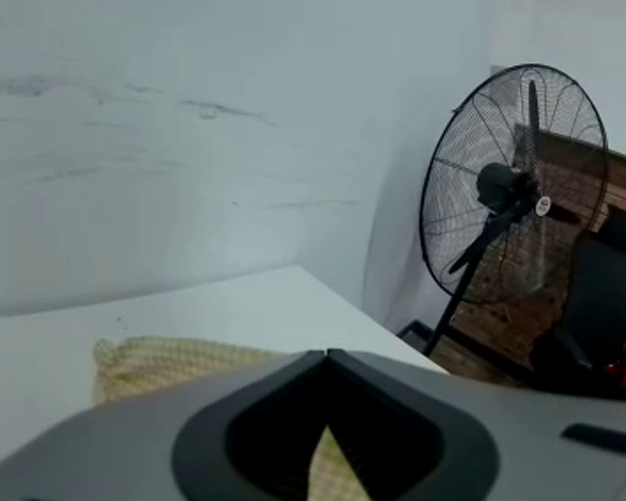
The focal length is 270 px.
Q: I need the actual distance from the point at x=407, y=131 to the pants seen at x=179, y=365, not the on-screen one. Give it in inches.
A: 29.2 inches.
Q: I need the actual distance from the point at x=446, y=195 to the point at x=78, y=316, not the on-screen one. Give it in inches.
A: 31.6 inches.
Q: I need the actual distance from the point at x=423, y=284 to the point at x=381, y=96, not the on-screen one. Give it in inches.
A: 43.2 inches.
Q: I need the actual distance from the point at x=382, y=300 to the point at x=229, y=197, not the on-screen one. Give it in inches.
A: 32.5 inches.
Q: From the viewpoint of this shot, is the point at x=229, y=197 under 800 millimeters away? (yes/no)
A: Yes.
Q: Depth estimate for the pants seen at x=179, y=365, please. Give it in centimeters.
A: 27.8 centimeters.
